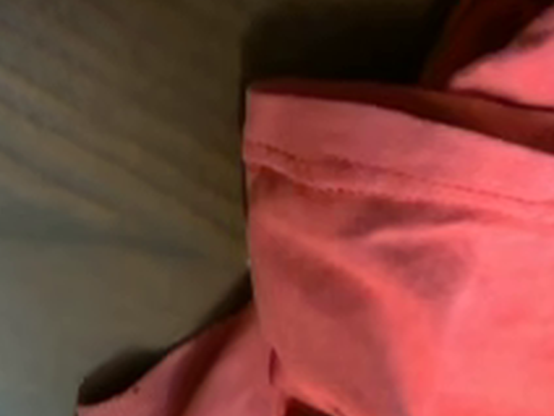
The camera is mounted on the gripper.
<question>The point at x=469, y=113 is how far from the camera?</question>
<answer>211 millimeters</answer>
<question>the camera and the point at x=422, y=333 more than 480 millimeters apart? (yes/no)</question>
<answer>no</answer>
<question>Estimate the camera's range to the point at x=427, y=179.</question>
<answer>205 millimeters</answer>
